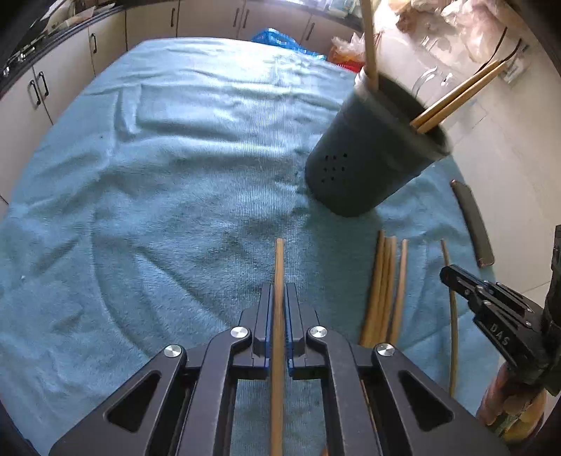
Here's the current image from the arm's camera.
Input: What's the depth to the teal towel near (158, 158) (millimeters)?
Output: 148
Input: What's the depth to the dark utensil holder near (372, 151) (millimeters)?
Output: 114
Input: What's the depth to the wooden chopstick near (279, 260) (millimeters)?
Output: 137
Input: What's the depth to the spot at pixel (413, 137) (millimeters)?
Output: 91
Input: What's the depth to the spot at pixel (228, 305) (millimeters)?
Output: 124
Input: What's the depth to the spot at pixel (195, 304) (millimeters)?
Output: 118
